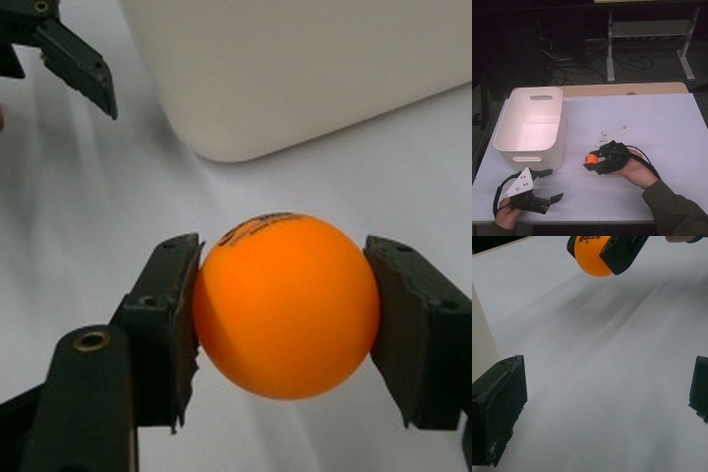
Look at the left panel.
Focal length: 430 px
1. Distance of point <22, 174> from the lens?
23.9 centimeters.
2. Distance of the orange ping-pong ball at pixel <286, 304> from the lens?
6.5 centimeters.
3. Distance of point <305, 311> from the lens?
6.5 centimeters.
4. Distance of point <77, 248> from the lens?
20.8 centimeters.
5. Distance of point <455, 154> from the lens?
21.1 centimeters.
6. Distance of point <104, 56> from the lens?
28.9 centimeters.
